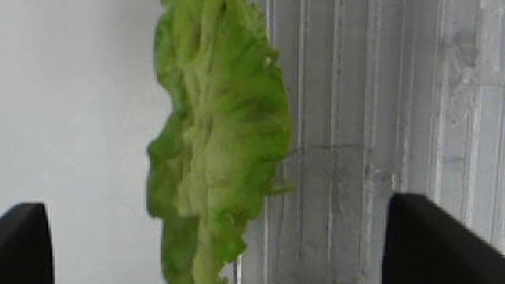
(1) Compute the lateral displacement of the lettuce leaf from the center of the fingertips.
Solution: Right: 0.4 centimetres
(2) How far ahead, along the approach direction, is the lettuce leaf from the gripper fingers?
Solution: 8.0 centimetres
